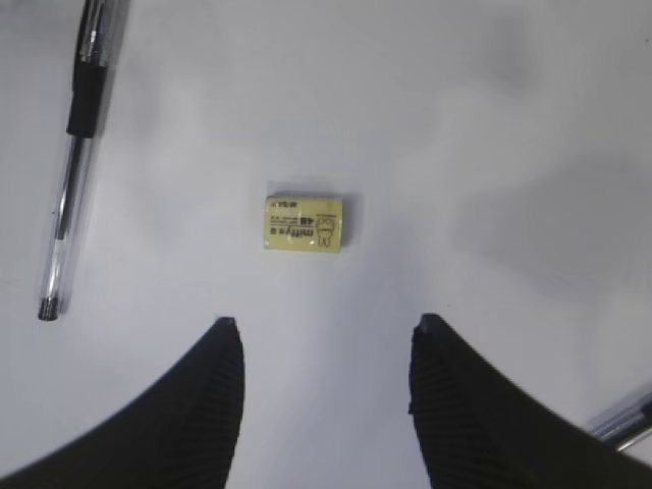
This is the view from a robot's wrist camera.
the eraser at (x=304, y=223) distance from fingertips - 0.09 m
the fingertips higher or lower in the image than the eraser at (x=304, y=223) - lower
